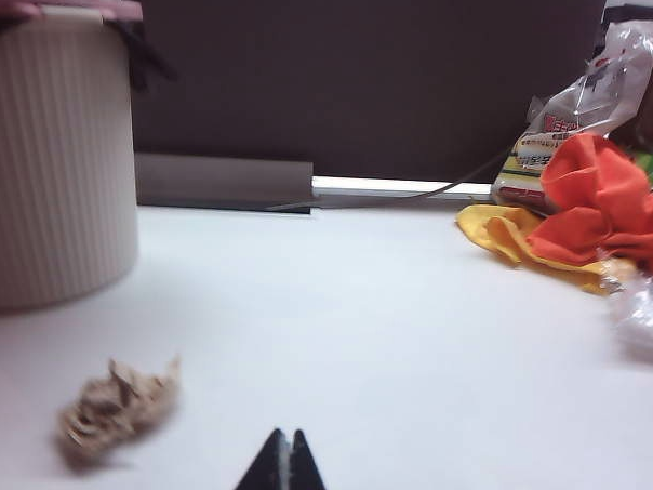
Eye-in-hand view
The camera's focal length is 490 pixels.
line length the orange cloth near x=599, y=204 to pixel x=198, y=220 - 20 in
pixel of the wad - x=118, y=406
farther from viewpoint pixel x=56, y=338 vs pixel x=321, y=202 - pixel x=321, y=202
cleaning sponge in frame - no
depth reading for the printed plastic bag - 26 in
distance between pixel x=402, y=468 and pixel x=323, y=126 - 23 in
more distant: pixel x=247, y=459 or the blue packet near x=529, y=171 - not found
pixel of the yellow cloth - x=507, y=232
